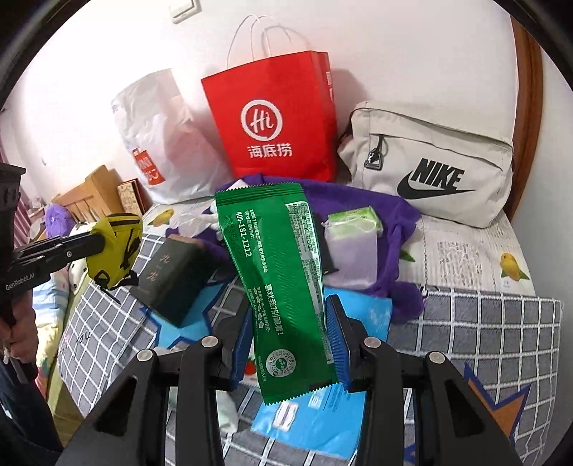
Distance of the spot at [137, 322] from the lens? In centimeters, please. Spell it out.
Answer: Twenty-eight centimetres.
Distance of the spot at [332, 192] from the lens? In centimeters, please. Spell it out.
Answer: Thirty-nine centimetres.
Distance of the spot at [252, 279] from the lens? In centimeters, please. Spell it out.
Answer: Eleven centimetres.
